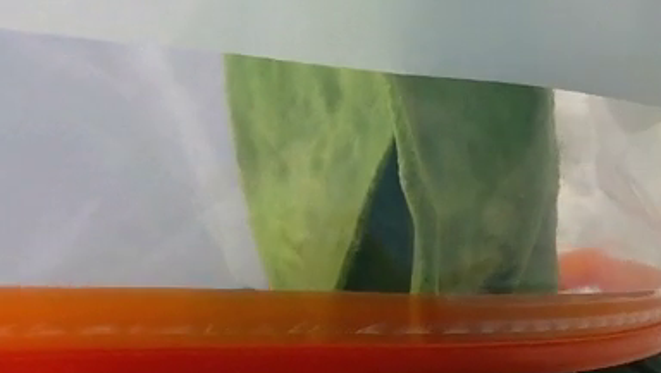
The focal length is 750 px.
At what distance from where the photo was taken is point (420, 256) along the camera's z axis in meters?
0.116

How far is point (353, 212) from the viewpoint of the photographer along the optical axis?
121mm

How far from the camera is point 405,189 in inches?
4.66

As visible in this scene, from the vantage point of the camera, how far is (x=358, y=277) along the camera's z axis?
0.390ft

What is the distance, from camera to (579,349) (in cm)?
11.0

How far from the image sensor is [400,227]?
0.118m
